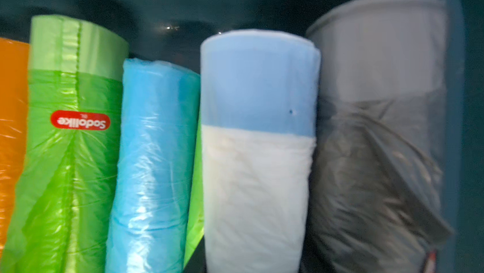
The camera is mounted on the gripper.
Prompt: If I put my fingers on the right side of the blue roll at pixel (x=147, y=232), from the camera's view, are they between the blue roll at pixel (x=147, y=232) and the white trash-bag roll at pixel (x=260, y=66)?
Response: yes

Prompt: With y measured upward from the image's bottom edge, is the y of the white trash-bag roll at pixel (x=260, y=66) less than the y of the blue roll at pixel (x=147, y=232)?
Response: no

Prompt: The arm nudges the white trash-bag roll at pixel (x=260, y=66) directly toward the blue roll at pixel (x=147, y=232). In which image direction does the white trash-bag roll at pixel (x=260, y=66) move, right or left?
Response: left

